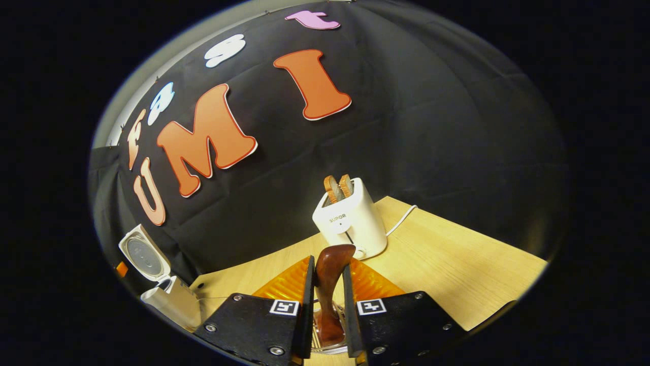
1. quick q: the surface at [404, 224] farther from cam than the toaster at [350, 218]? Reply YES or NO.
YES
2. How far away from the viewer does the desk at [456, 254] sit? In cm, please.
20.3 cm
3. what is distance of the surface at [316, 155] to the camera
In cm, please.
46.1 cm
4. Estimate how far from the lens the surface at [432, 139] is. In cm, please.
40.9 cm
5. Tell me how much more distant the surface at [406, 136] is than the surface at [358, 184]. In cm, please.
8.3 cm
